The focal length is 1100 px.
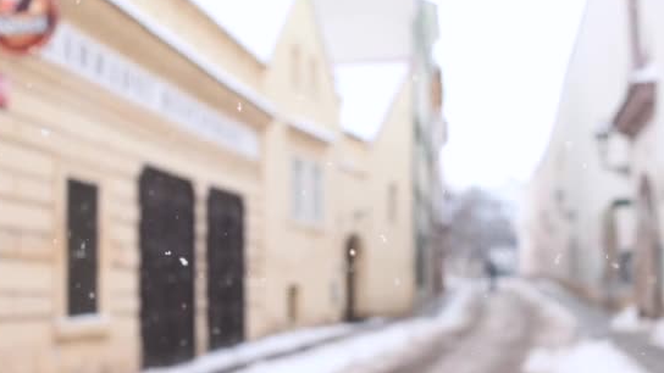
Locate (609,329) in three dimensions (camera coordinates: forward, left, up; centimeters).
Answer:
(2392, -607, -313)

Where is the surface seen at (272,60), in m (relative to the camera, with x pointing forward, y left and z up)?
(20.88, 1.13, 2.40)

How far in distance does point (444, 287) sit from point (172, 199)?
4344cm

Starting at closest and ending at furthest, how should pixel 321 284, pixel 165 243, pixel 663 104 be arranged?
pixel 165 243, pixel 663 104, pixel 321 284

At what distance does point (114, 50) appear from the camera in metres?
13.3

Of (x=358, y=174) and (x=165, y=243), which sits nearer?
(x=165, y=243)

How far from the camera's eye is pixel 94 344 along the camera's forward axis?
41.2 ft

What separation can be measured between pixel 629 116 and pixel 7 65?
15.7m

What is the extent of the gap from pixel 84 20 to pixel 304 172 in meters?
11.7

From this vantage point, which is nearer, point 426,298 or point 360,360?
point 360,360

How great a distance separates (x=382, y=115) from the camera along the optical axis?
3339 cm

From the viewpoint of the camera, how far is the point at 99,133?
12.9 metres

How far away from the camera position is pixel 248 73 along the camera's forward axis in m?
19.3

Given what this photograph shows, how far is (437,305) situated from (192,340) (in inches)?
965

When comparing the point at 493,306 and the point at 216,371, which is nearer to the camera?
the point at 216,371

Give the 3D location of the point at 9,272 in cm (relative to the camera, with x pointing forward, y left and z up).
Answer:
(1067, 314, -84)

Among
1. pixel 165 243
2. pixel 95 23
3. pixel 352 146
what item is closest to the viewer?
pixel 95 23

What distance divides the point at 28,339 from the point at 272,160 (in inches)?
412

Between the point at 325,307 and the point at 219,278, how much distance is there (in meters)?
7.80

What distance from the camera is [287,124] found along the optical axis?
22.0m

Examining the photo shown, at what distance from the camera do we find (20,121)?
1099 cm

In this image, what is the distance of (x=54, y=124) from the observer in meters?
11.8

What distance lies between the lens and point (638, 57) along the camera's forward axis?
76.5ft
